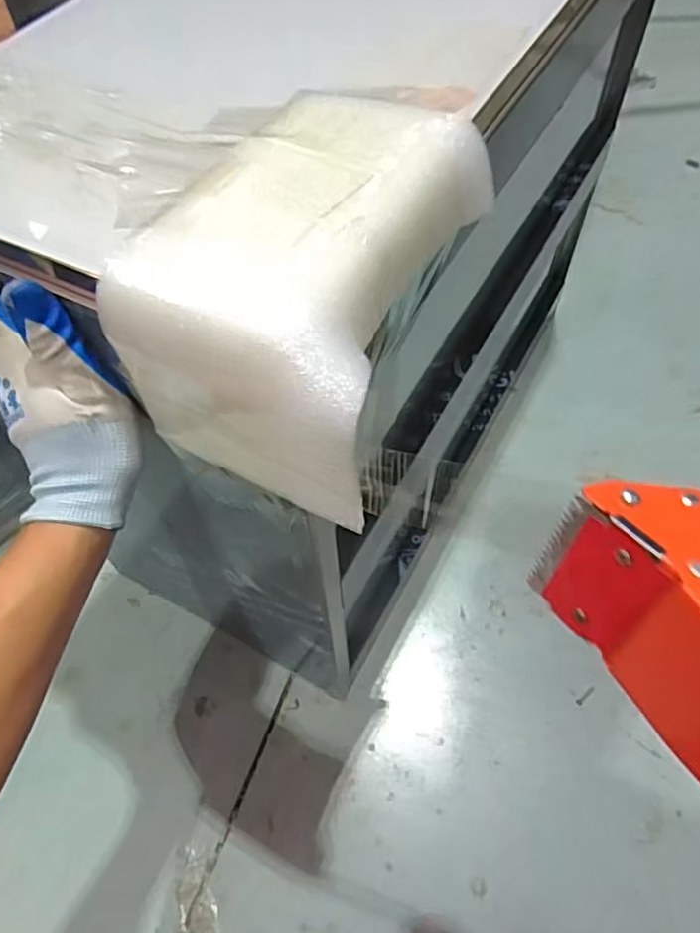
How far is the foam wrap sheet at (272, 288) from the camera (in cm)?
31.8
